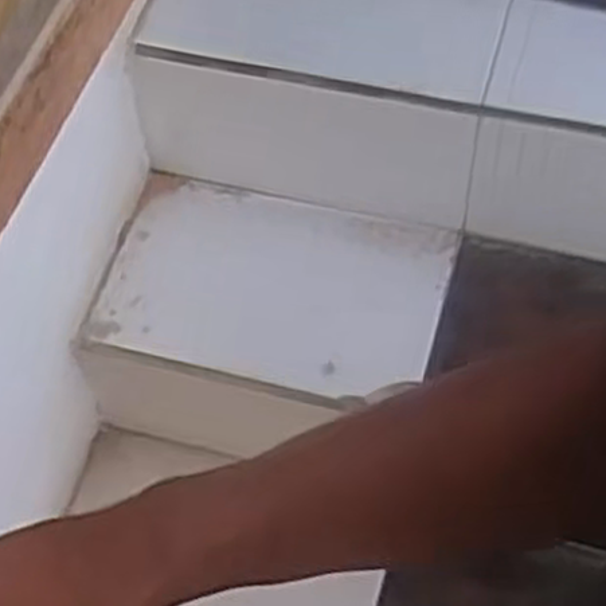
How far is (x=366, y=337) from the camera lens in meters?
1.209

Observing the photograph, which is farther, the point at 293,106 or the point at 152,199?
the point at 152,199

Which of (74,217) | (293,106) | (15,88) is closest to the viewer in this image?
(15,88)

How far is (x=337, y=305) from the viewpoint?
122.7cm

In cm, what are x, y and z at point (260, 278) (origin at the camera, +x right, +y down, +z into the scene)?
(-5.0, -2.8, 124.3)

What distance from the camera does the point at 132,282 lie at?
1256mm

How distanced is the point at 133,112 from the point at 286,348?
33.0 cm

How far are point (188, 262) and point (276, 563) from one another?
2.849ft

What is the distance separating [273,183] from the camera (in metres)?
1.282

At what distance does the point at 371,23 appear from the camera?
1.164 meters

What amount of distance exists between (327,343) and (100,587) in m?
0.842

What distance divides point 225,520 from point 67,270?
0.971 meters

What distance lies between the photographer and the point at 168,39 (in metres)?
1.158

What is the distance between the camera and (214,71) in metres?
1.151

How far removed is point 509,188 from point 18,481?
0.701 meters

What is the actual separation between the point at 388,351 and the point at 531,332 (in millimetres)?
156

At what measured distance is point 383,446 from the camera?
0.430 meters

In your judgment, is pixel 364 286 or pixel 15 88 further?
pixel 364 286

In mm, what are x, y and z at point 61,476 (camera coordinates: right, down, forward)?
(-311, 223, 1372)

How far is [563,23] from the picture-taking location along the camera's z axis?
1129 millimetres

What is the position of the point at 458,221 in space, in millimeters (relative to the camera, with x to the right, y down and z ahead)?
(180, -95, 1253)

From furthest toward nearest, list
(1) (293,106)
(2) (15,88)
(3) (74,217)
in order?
1. (3) (74,217)
2. (1) (293,106)
3. (2) (15,88)
